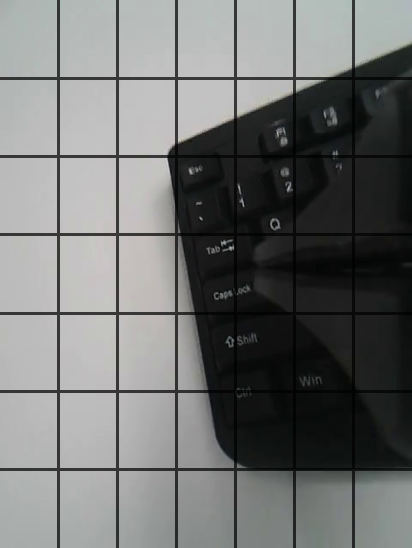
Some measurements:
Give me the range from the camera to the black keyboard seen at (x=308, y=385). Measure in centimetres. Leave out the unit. 14.5
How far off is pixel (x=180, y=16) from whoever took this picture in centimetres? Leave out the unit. 22.7
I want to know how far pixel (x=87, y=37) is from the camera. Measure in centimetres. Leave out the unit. 25.9
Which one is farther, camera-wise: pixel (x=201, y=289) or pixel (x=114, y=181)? pixel (x=114, y=181)
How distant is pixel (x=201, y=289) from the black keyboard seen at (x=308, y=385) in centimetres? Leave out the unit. 5.5
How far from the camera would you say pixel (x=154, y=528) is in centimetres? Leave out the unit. 17.5
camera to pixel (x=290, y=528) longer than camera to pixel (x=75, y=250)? no
